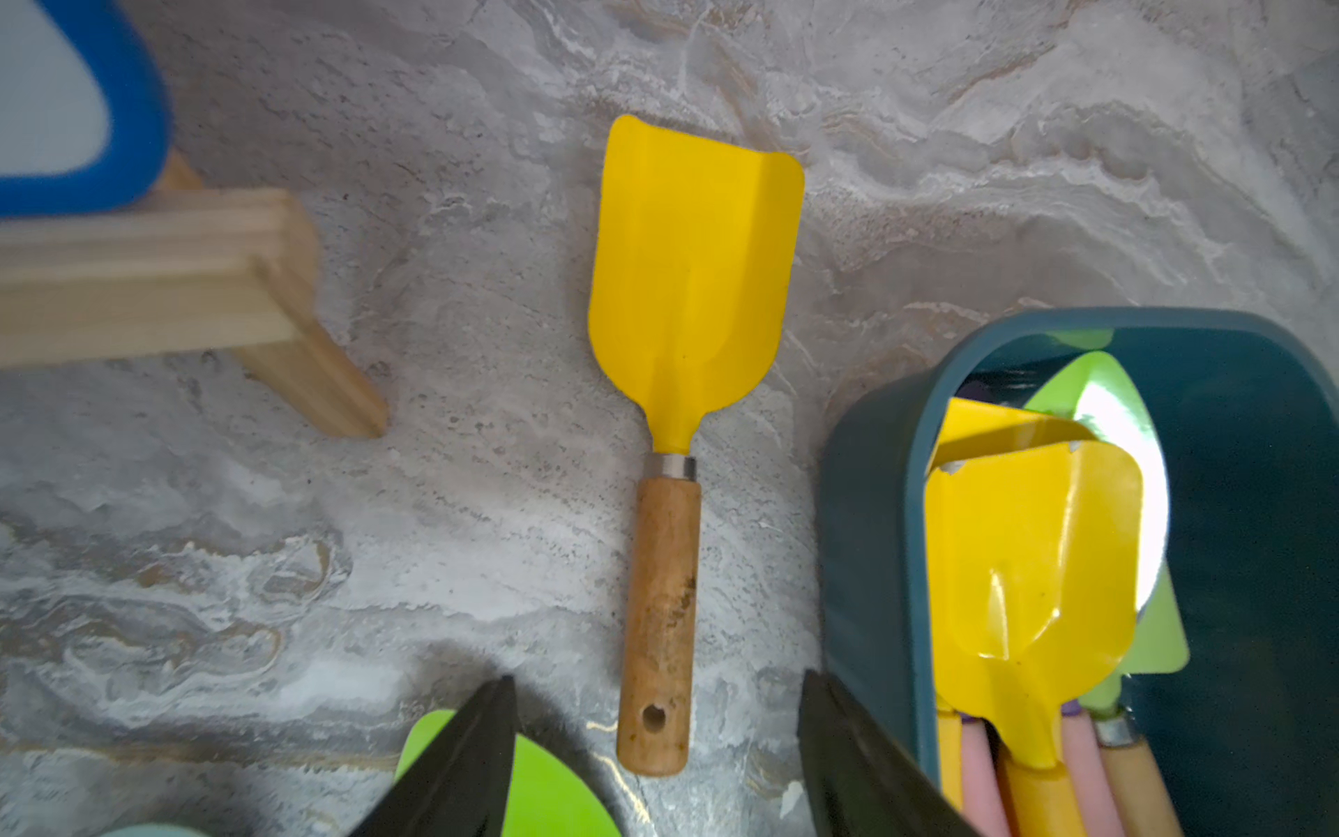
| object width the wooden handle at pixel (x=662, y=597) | 2.0 centimeters |
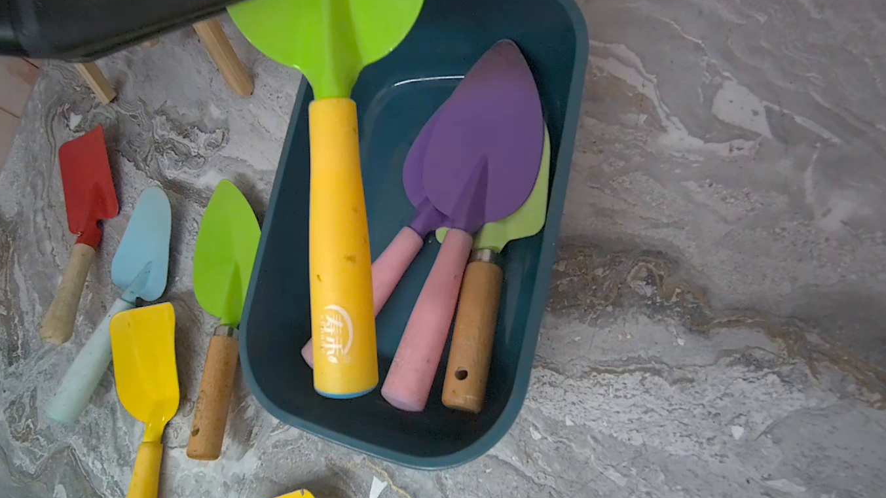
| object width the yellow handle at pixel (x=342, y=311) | 2.1 centimeters |
